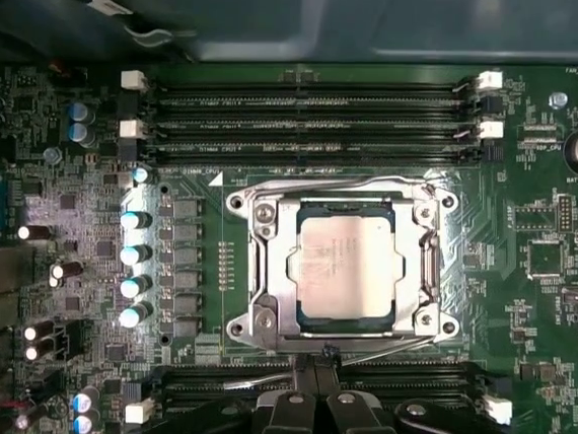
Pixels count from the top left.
1. Camera-to-cpu at pixel (346, 271) range in cm? Leave out the unit.
17.2
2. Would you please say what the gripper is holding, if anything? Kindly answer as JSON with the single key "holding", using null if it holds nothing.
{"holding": null}
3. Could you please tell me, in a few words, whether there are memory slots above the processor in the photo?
Yes, there are.
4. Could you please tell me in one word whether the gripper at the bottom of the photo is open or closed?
Closed
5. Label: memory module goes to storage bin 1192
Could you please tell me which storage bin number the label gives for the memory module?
The label gives storage bin 1192 for the memory module.
